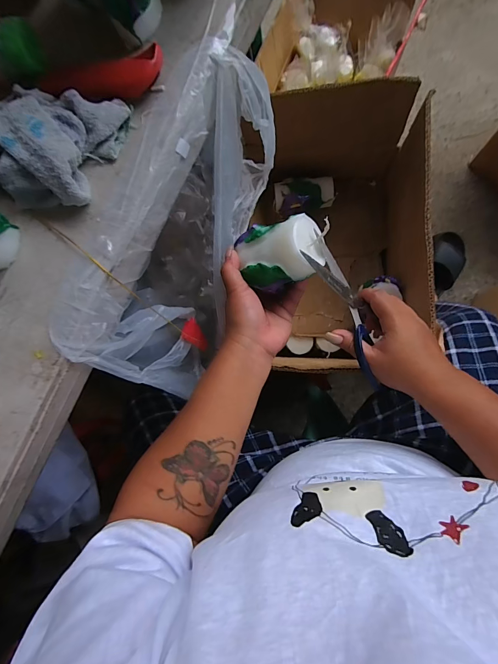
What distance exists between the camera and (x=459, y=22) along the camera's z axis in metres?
1.005

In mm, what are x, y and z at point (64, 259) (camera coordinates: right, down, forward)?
(-167, -66, 302)

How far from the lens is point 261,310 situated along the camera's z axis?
0.356m

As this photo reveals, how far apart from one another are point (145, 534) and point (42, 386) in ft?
0.515

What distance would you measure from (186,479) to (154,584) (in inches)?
4.05

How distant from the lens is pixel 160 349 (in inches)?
16.01

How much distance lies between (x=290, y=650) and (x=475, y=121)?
4.225 ft

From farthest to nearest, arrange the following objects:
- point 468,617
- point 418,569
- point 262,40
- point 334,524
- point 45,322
1. point 262,40
2. point 45,322
3. point 334,524
4. point 418,569
5. point 468,617

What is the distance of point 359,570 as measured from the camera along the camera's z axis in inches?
6.72

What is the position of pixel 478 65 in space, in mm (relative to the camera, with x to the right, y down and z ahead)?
(677, -788, 990)

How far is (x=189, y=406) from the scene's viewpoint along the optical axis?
0.340m

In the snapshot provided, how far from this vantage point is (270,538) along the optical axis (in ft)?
0.662

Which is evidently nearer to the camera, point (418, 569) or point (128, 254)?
point (418, 569)

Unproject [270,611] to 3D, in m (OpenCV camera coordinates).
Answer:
(0.011, 0.138, 0.165)

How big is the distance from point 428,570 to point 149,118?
0.390 m

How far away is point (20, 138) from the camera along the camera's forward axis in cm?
27.0

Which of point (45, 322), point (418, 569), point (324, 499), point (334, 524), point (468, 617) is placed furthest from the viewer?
point (45, 322)

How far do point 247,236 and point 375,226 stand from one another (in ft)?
1.228

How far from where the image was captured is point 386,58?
802mm

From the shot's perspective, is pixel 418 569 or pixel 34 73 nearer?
pixel 418 569

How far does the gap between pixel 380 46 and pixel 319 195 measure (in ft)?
1.666

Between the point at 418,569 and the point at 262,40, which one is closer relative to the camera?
the point at 418,569

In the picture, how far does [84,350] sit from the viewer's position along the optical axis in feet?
0.999
